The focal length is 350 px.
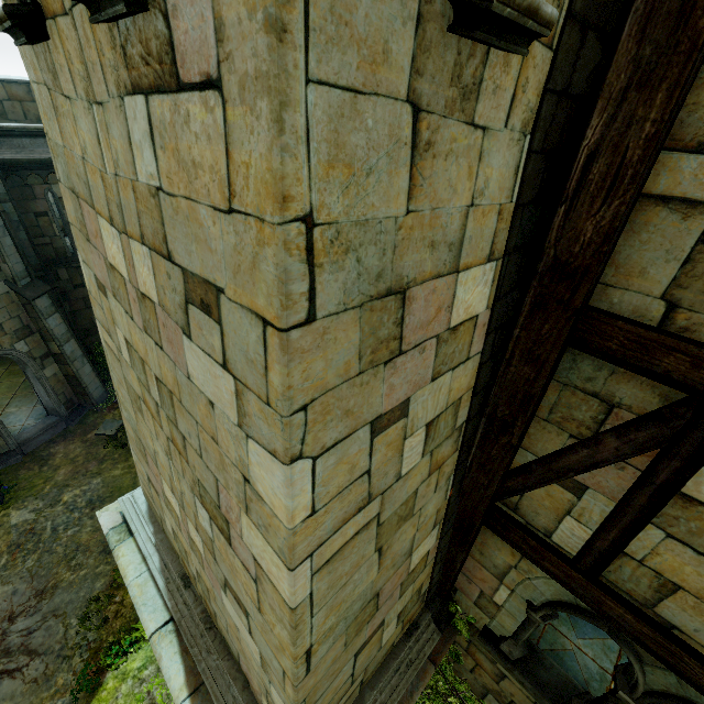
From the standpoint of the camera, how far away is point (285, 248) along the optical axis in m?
1.15

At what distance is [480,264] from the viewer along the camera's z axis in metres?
2.21

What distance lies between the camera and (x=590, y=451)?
2.88 metres

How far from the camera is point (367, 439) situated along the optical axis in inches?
79.4

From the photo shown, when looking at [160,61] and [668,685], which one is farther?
[668,685]

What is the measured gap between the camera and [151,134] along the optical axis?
1.57m

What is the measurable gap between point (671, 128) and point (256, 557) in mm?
3542

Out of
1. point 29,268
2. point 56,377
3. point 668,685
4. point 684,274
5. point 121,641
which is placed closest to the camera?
point 684,274

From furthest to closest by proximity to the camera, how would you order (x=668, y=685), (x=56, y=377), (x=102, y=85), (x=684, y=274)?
(x=56, y=377) > (x=668, y=685) > (x=684, y=274) > (x=102, y=85)

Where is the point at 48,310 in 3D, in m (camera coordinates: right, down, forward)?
(-11.41, -1.55, 13.26)

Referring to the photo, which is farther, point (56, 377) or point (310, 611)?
point (56, 377)

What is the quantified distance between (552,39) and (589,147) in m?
0.61

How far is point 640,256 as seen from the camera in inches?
87.8

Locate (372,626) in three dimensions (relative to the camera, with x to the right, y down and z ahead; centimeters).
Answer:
(20, 271, 348)

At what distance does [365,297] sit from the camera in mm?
1536

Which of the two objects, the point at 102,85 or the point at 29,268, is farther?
the point at 29,268

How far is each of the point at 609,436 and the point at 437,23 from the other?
2.89m

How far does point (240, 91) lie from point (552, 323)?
95.6 inches

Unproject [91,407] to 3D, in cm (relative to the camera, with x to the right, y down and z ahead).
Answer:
(-1139, 243, 1541)

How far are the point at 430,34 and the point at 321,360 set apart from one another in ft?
4.06

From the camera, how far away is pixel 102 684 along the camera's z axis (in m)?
7.91

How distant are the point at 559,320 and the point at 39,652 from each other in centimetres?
1319

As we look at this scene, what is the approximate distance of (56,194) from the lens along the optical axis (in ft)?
43.2
